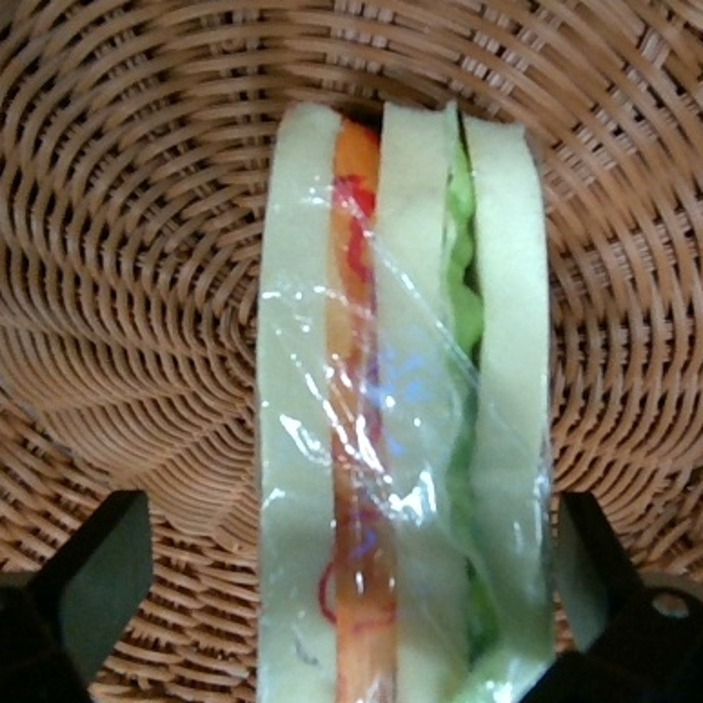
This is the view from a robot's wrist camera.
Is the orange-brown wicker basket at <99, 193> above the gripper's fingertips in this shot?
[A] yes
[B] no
A
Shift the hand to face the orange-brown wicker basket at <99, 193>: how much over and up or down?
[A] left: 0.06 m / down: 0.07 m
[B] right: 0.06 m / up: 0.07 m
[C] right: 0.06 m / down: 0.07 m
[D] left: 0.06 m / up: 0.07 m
D
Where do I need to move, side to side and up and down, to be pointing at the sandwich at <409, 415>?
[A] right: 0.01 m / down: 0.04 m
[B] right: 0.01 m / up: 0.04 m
B
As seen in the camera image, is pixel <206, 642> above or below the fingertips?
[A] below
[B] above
A
